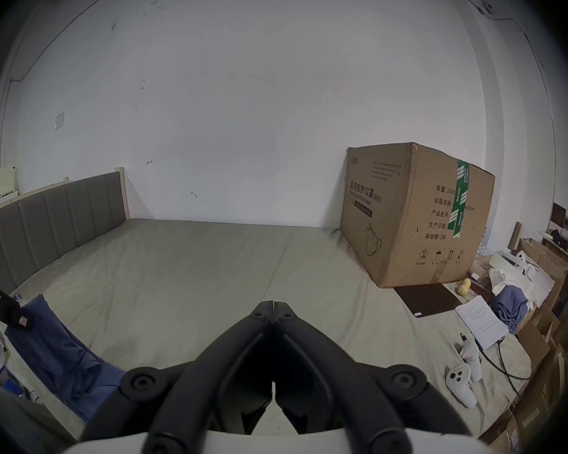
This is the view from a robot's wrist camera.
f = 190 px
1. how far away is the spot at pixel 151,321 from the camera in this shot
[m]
0.373 m, roughly.
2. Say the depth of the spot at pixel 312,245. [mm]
Somewhere near 909 mm.
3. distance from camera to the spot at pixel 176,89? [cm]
Roughly 84.7 cm from the viewpoint.
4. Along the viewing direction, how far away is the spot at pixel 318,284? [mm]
That's 618 mm.
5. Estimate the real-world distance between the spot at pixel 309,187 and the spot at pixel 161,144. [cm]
99.0 cm or so.
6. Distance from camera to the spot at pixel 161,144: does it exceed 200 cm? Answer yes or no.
No.
